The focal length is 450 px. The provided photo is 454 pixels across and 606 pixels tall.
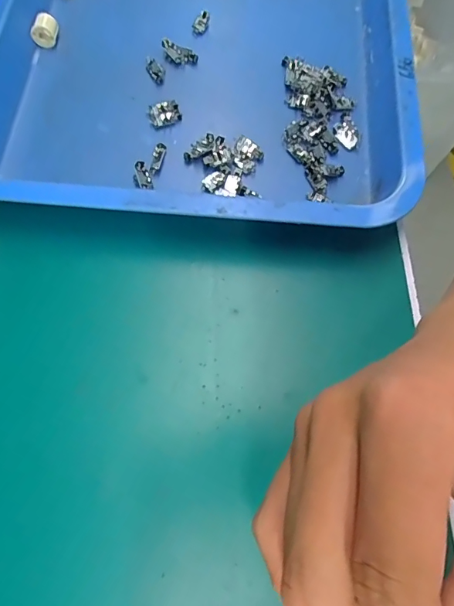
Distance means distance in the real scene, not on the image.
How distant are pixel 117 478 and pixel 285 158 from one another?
0.268 m

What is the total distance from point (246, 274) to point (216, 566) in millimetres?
199

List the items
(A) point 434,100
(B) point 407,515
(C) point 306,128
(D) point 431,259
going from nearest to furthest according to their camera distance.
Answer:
(B) point 407,515 → (C) point 306,128 → (A) point 434,100 → (D) point 431,259

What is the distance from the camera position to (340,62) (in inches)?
16.14

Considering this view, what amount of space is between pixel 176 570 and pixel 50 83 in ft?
1.271

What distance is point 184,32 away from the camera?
15.68 inches

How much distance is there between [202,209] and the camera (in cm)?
29.7

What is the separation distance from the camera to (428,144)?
127.2 cm

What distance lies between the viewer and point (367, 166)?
35.3cm

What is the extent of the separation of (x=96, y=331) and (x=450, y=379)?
0.263 m

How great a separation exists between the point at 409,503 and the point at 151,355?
25.5 cm

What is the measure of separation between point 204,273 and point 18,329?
0.461 feet

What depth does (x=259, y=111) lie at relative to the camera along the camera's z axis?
1.215 ft

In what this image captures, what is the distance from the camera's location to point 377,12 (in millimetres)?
391

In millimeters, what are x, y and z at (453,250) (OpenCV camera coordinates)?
(757, -177, 1489)

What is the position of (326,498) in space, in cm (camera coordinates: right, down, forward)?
(2.8, 5.6, 12.7)

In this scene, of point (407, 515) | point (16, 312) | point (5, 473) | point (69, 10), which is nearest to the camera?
point (407, 515)

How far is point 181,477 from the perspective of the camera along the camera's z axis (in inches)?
12.35

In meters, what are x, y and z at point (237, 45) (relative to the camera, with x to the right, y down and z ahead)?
(0.010, -0.238, 0.413)

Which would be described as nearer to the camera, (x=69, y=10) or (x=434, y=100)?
(x=69, y=10)

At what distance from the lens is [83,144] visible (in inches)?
14.11

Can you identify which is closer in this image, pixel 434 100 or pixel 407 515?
pixel 407 515

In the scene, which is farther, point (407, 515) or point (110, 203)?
point (110, 203)
